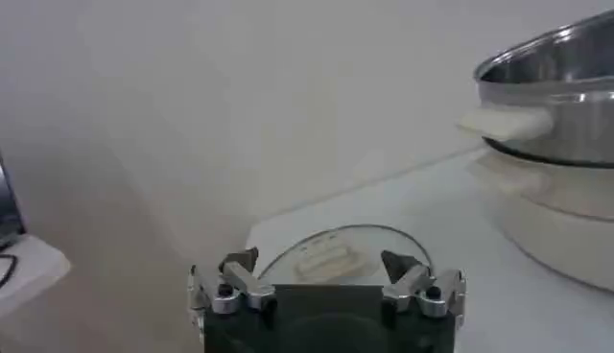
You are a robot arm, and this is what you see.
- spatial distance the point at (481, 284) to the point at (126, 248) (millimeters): 783
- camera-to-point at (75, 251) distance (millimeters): 794
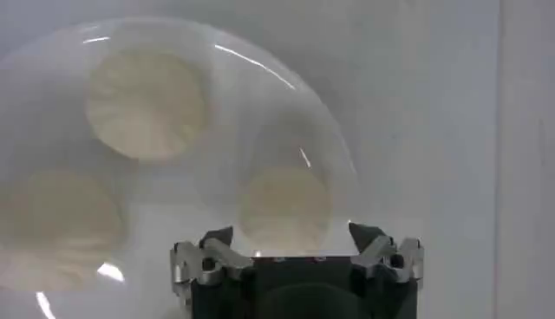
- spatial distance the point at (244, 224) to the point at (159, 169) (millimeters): 84
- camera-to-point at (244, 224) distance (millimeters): 245
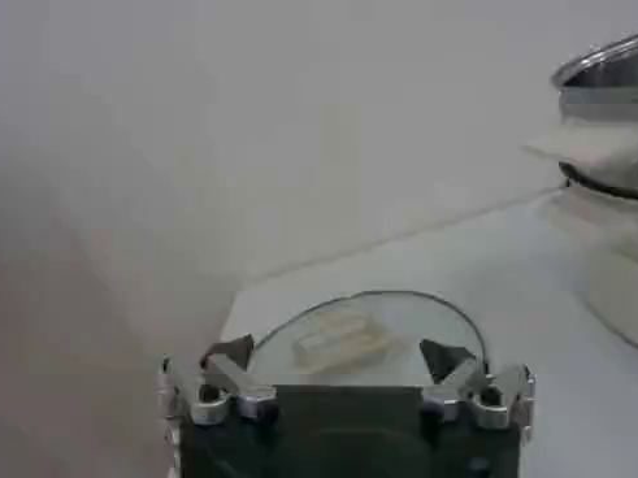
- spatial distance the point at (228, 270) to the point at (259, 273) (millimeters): 54
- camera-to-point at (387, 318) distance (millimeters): 516
